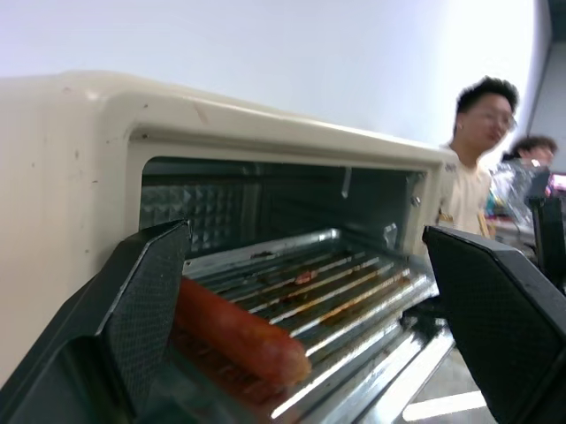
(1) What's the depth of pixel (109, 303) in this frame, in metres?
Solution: ~0.061 m
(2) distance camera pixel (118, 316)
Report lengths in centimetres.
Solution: ~6.1 cm
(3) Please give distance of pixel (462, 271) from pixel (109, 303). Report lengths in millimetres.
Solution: ~76 mm
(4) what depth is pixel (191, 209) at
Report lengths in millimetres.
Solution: ~417 mm
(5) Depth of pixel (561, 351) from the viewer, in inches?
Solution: ~2.2 in
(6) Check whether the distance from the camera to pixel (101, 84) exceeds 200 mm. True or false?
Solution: False
